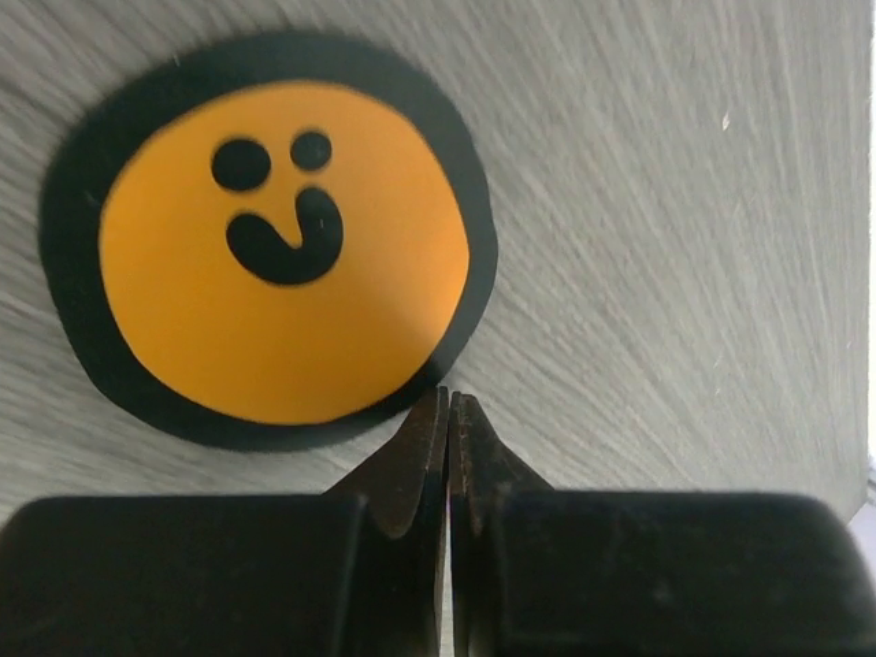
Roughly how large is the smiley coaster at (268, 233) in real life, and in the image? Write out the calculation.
Actual size ≈ 8.1 cm
Opposite edges: (59, 314), (481, 174)
Size in pixels = √((481 - 59)² + (314 - 174)²) = 445 px
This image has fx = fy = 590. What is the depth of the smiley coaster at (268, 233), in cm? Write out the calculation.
Depth = focal length · actual size / size in pixels = 590 · 8.1 / 445 = 10.7 cm
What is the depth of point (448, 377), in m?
0.152
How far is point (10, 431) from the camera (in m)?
0.095
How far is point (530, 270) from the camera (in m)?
0.152
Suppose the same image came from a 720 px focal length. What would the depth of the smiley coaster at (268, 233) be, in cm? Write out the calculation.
Depth = focal length · actual size / size in pixels = 720 · 8.1 / 445 = 13.1 cm
